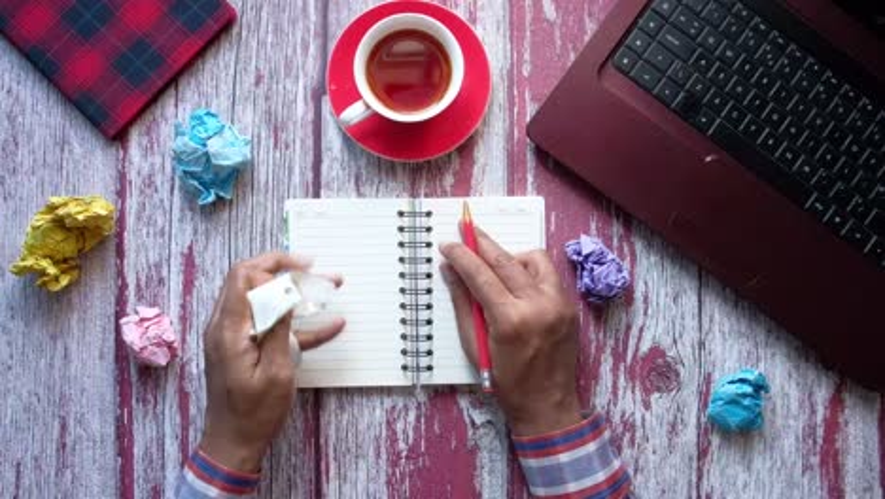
what length is the crumpled paper ball seen at <63, 239>
[mm] Return JSON.
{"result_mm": 91}
Looking at the pink crumpled paper ball seen at <150, 337>, how wide is it, in mm? Return JSON.
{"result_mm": 48}
Ignore everything else; how wide is the blue crumpled paper ball seen at <208, 155>, in mm? Return JSON.
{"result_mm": 66}
Would the spiral notebook seen at <398, 282> make it through a 100 mm-wide passage? Return JSON.
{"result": false}
What would the purple crumpled paper ball seen at <598, 269> measure tip to tip, in mm? Return JSON.
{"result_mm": 58}
Does the red pencil seen at <477, 307> fit in 18 mm of space side to side? Return JSON.
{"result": true}
